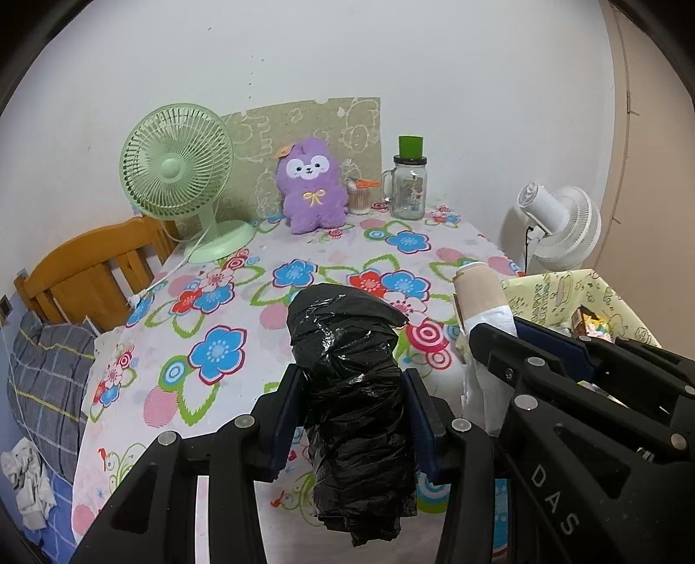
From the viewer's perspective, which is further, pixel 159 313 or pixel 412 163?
pixel 412 163

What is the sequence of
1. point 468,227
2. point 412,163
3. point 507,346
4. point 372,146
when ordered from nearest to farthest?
point 507,346, point 412,163, point 468,227, point 372,146

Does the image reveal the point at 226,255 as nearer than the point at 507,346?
No

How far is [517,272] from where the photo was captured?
0.404 metres

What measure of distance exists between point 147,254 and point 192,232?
0.167 metres

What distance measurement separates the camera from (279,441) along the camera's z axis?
0.231 ft

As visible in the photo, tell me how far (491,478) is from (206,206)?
533 mm

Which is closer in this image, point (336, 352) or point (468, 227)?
point (336, 352)

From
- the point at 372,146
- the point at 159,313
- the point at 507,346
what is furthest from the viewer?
the point at 372,146

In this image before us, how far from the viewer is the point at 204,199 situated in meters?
0.408

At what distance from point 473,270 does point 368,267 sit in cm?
29.6

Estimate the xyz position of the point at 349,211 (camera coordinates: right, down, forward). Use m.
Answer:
(-0.002, -0.220, 0.614)

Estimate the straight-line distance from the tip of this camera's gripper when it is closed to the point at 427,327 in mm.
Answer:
213

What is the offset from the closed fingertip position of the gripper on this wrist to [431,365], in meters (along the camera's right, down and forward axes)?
(0.089, 0.033, 0.148)

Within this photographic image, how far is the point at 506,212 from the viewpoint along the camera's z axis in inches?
30.03

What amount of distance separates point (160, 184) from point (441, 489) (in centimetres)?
55.3

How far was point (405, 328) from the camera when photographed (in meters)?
0.323

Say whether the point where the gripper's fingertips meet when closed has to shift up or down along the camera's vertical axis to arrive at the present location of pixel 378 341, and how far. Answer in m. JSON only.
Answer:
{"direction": "up", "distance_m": 0.019}

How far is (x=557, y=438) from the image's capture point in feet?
0.134

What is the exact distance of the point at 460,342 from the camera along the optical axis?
26.7 cm

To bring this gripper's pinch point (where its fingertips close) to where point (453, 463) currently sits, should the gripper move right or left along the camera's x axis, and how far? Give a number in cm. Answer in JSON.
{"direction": "right", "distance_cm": 2.9}

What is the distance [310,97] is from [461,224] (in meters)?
0.463

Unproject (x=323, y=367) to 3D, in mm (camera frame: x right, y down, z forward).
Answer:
(-10, 25, 101)

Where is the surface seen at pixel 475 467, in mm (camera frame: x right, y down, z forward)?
(32, 41, 53)

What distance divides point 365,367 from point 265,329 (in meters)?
0.261

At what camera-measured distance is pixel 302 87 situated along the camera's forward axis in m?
0.459

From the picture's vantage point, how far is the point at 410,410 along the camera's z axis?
0.303 ft
